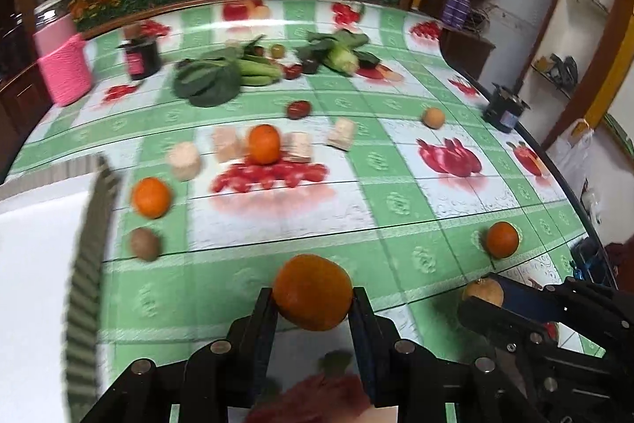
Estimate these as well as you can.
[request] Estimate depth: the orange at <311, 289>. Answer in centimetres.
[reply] 10.0
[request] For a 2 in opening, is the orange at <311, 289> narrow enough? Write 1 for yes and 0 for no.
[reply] 1
